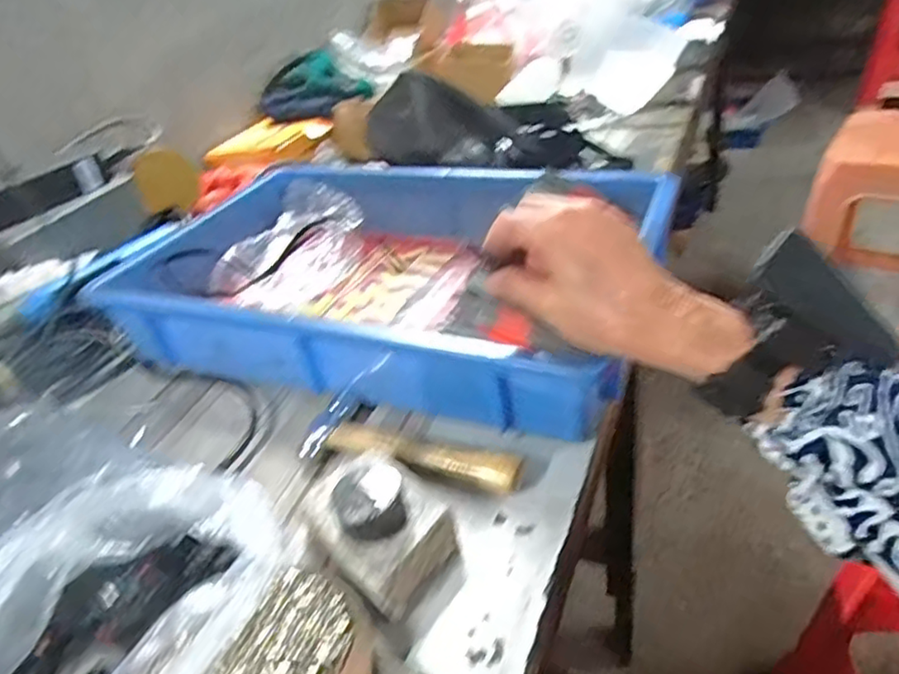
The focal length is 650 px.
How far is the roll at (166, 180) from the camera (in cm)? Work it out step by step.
Endpoints: (133, 180), (199, 180)
True span ≈ 7.4 cm
Span in pixels = 199 - 133 = 66 px
Distance = focal length * true span / span in pixels = 650 * 7.4 / 66 = 72.9 cm
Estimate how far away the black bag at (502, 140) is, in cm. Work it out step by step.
Endpoints: (372, 155), (632, 162)
True span ≈ 32.3 cm
Span in pixels = sqrt((632 - 372)^2 + (162 - 155)^2) = 260 px
Distance = focal length * true span / span in pixels = 650 * 32.3 / 260 = 80.7 cm
